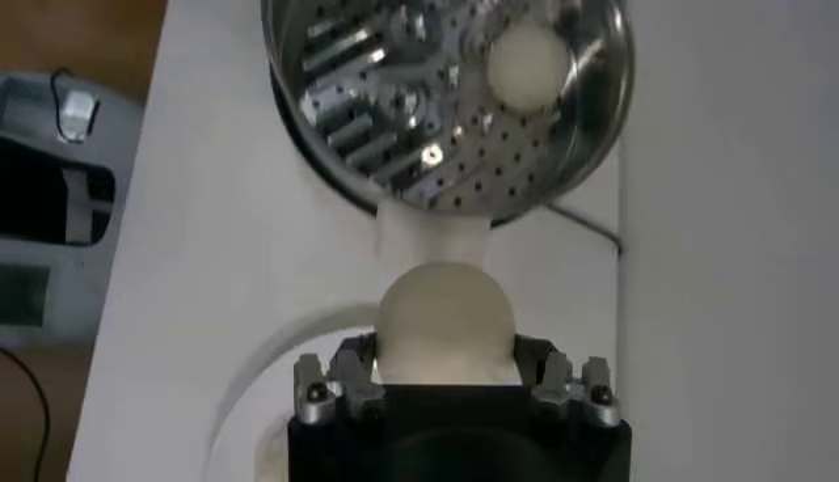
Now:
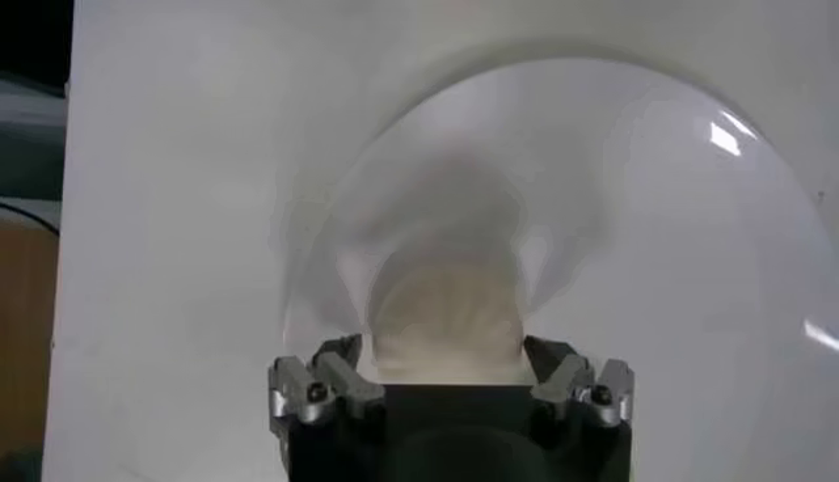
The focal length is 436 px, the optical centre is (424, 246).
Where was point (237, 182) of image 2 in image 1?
[183, 389]
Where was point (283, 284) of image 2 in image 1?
[204, 448]
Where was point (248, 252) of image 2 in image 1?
[185, 429]
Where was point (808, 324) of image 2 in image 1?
hidden
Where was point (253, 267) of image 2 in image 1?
[187, 438]
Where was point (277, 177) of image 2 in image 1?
[206, 386]
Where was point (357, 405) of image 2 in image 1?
on the gripper
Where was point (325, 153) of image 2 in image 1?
[234, 372]
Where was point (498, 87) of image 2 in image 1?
[328, 341]
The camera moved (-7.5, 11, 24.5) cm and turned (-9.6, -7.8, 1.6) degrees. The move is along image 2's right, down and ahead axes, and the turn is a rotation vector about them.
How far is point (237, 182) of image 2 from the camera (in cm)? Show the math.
Match in image 1: (183, 389)
Lens distortion: small
Without the rotation = (183, 389) rotated by (9.6, 7.8, -1.6) degrees = (266, 311)
Parallax in y = 311 - 182 = 129 px
Pixels from centre = 311 - 246 = 65 px
Depth = (focal length * move down - pixels from centre * move ahead) / parallax = (436 * 11 - 65 * 24.5) / 129 = (4796 - 1592.5) / 129 = 3203.5 / 129 = 24.8 cm
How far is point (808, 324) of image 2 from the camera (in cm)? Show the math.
Match in image 1: hidden, so can't triangulate
Depth ~ 26.2 cm
